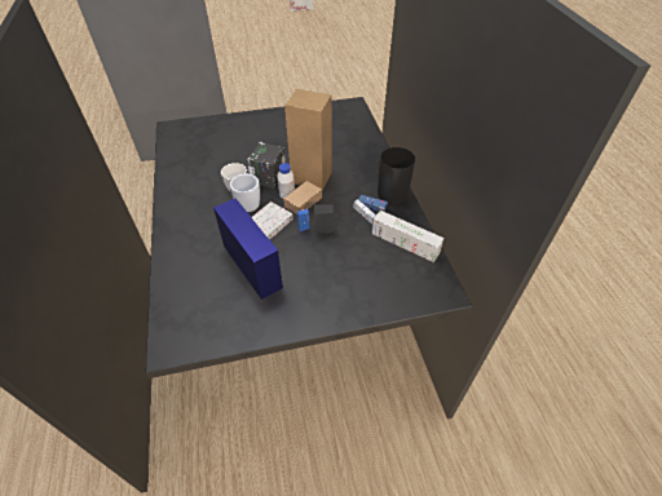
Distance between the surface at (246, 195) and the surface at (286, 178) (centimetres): 11.8
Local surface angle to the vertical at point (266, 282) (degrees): 0
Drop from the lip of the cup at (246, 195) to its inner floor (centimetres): 7.2
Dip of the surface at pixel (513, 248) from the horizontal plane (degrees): 90
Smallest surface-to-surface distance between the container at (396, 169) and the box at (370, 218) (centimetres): 6.3
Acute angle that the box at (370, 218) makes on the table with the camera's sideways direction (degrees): 53
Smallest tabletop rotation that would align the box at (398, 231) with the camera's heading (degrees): 57
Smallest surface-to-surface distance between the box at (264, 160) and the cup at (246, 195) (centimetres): 4.4
